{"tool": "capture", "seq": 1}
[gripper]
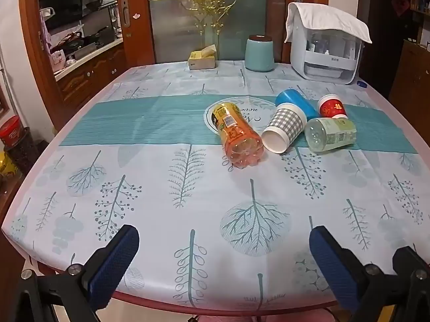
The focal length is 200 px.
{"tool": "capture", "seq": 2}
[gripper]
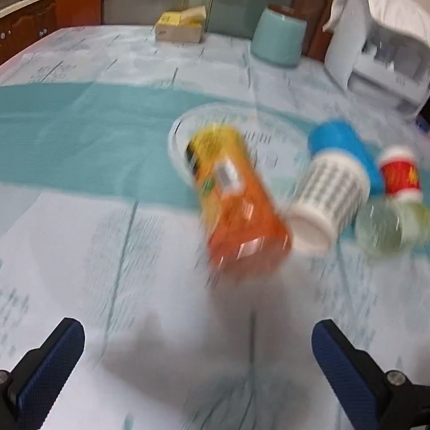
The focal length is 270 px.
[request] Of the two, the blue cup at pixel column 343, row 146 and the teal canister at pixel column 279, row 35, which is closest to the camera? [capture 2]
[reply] The blue cup
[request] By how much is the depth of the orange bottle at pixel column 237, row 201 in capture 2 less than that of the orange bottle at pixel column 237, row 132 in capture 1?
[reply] 147 millimetres
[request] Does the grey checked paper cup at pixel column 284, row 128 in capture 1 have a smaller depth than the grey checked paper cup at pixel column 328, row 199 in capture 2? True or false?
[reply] False
